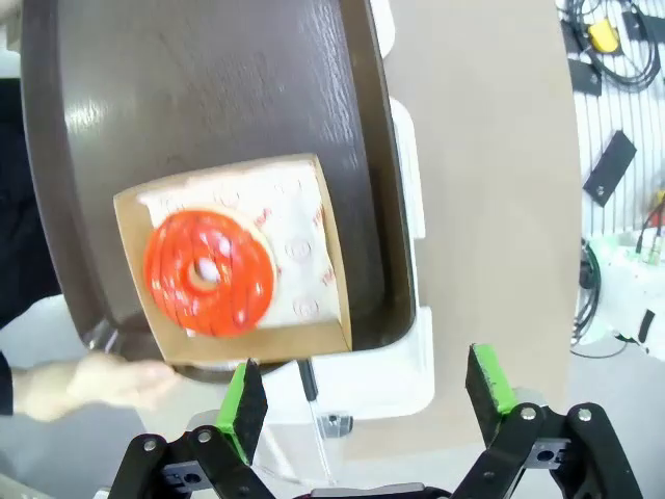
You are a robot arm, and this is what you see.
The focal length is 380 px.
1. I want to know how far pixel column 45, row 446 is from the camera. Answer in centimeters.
190.7 cm
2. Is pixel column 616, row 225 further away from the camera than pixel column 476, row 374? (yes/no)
yes
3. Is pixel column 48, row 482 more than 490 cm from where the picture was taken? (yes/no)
no
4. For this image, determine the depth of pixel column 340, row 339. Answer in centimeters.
26.8 cm
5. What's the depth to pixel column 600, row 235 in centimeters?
60.2 cm
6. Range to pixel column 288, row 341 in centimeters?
27.1 cm
